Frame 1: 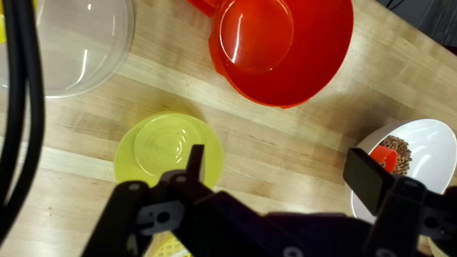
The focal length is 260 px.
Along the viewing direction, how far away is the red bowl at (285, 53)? 0.326 m.
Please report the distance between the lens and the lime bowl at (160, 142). 0.323 m.
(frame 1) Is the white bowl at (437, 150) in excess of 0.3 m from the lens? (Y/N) Y.
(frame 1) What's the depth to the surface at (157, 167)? 0.332 m.
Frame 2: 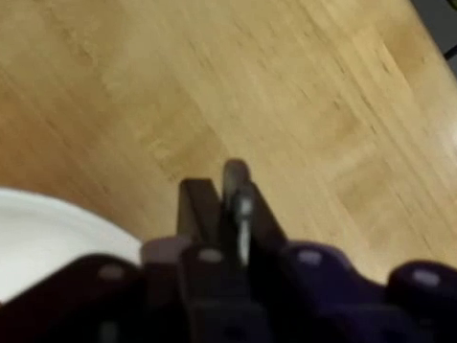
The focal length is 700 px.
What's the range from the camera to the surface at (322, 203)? 0.304 m.
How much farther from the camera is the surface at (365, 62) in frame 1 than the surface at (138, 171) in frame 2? 0.095 m.
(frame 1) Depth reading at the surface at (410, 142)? 0.409 m.
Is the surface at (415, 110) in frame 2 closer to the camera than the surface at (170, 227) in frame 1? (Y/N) N.
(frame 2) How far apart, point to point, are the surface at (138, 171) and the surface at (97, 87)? 0.036 m.
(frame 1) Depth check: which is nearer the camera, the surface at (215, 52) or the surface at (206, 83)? The surface at (215, 52).
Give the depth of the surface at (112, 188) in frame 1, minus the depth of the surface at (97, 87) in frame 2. 0.066 m.
